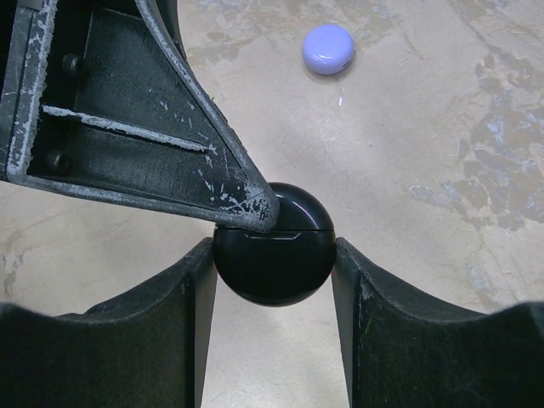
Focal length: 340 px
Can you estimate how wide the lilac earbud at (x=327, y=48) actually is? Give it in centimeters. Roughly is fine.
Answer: Somewhere near 5 cm.
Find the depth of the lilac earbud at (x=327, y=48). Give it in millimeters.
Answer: Looks like 311 mm.
